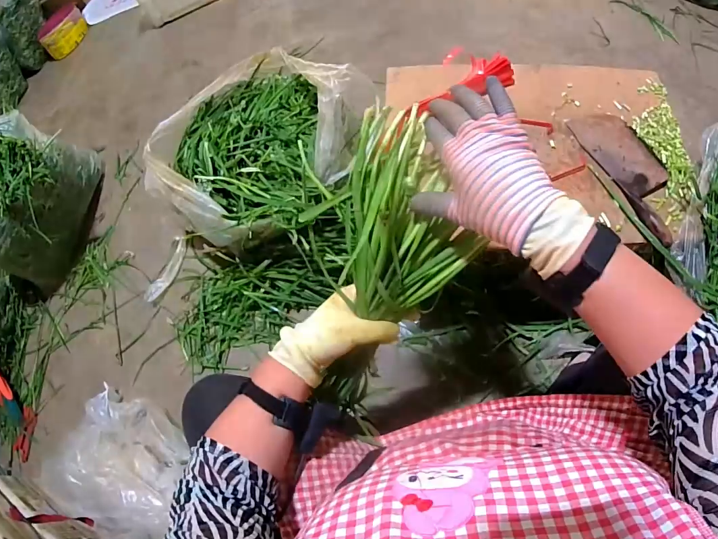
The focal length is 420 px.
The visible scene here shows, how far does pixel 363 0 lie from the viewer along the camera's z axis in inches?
51.73

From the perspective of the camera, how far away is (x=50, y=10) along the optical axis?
4.469 ft

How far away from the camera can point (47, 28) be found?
1.38 m

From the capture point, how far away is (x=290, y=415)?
0.46 meters

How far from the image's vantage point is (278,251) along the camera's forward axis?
0.94 m

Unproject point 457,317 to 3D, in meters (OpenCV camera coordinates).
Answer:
(0.220, 0.110, 0.916)

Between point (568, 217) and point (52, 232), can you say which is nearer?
point (568, 217)

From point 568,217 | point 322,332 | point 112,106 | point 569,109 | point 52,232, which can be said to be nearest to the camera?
point 568,217

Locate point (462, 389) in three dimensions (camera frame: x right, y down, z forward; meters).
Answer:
(0.225, 0.272, 0.885)

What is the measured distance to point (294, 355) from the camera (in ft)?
1.52

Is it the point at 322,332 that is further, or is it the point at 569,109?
the point at 569,109

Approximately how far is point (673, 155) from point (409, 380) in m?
0.73

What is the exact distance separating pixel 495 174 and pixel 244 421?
36.7 cm

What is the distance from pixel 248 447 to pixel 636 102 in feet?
2.93

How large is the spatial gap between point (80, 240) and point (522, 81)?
1346 millimetres

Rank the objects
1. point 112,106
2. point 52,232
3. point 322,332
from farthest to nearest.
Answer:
point 112,106 > point 52,232 > point 322,332

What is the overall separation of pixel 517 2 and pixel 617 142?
3.094ft

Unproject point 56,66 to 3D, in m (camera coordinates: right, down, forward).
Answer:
(-1.704, -1.002, 1.603)

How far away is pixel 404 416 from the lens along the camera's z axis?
0.89 meters

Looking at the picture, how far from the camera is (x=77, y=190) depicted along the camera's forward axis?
1070 millimetres

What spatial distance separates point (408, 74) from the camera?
0.75m

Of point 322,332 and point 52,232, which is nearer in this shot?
point 322,332

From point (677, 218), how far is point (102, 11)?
2.60 metres
